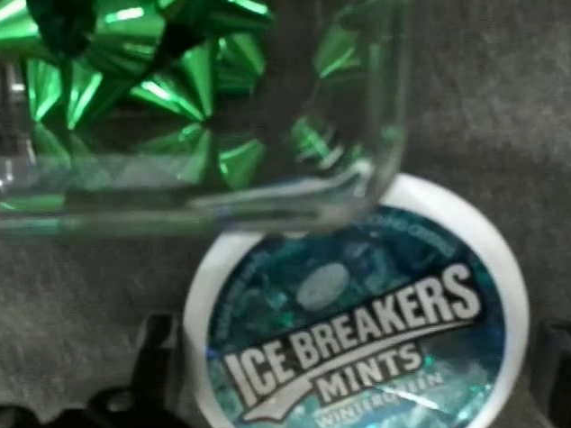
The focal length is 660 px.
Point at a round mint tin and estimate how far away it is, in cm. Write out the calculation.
Pixel: (356, 323)
Edges: (197, 400), (524, 290)
Apparent span = √((524 − 197)² + (400 − 290)²) = 345 px
Actual span ≈ 7.9 cm
Distance from the camera = focal length × actual span / apparent span = 660 × 7.9 / 345 = 15.1 cm
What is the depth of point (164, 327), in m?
0.145
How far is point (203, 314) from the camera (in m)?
0.152
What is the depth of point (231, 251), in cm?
14.8
